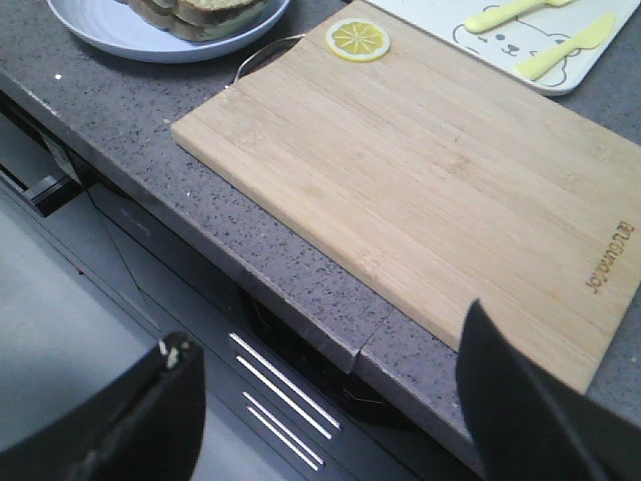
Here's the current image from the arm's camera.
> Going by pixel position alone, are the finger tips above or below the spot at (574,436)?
above
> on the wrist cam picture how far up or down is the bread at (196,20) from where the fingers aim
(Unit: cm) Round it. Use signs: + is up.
+9
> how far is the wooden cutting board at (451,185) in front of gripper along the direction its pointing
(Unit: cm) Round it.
25
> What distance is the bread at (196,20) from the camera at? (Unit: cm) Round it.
42
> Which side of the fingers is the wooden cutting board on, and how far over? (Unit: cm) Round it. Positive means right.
+9
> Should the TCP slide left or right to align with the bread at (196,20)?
left
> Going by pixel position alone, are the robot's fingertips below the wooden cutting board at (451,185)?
yes
